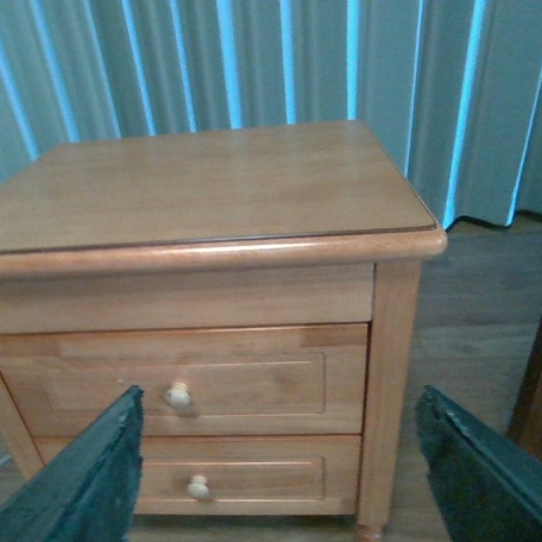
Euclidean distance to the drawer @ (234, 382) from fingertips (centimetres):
37.7
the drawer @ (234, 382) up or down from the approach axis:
down
